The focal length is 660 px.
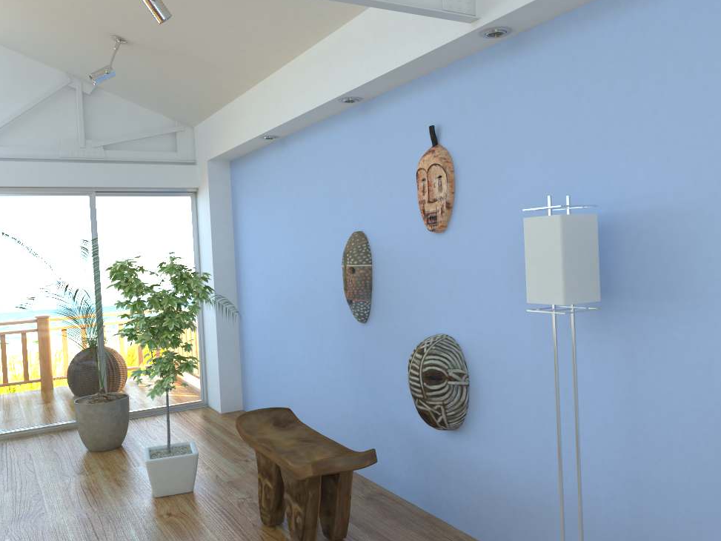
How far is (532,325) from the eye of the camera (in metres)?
2.65

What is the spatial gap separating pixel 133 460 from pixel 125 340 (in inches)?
59.3

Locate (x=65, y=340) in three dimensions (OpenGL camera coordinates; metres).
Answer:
(-2.45, -0.58, -5.48)

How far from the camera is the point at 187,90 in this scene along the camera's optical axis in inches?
200

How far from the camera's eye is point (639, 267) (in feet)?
7.22

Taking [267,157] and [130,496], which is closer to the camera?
[130,496]

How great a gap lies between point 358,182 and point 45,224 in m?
3.02

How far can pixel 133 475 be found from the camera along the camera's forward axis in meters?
4.20

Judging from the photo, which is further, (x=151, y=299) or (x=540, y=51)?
(x=151, y=299)

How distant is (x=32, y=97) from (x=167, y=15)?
273cm

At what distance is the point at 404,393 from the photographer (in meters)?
3.52

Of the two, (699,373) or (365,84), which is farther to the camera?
(365,84)

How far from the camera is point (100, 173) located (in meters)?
5.54

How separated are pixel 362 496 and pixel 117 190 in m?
3.49

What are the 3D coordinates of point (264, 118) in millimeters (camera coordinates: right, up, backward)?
(-658, 1035, -4491)

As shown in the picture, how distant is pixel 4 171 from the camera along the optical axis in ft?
17.0

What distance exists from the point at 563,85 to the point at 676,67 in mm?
465

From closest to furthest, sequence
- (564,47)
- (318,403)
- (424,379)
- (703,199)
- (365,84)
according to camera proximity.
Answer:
(703,199)
(564,47)
(424,379)
(365,84)
(318,403)

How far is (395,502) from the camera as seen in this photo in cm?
354

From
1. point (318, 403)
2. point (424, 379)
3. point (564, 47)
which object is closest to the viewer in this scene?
point (564, 47)

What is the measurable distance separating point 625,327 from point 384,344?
5.33 feet

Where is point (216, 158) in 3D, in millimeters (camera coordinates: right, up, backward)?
(-1230, 949, -5600)

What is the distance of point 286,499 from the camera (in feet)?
10.2
